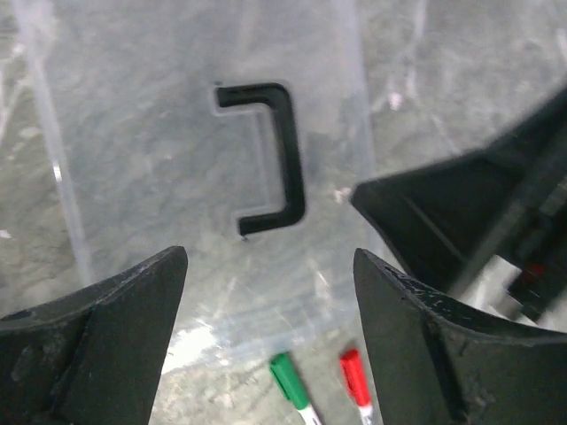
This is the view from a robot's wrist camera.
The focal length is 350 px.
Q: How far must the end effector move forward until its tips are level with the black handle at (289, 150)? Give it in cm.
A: Around 6.8 cm forward.
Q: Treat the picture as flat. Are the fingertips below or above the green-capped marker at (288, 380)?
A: The fingertips appear above the green-capped marker at (288, 380) in the picture.
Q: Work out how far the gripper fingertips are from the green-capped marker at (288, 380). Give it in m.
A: About 0.115 m.
